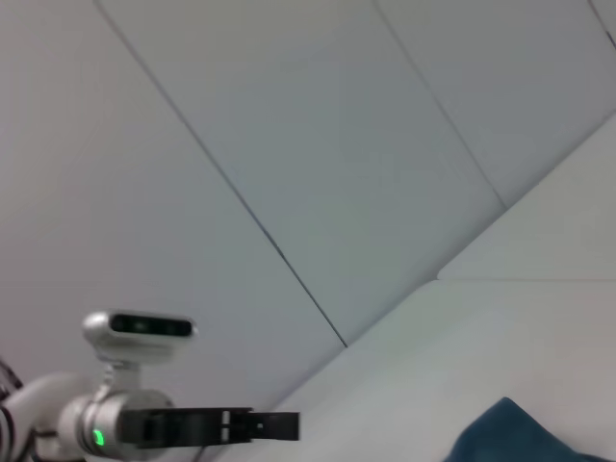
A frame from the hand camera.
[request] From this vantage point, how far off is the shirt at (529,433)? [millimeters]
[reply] around 478 millimeters
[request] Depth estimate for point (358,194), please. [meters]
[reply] around 0.983 meters
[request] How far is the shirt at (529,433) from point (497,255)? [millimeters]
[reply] around 448 millimeters
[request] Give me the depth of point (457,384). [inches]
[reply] around 25.2 inches
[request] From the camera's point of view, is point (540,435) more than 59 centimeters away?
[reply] no
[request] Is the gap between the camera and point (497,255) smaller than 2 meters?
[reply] yes
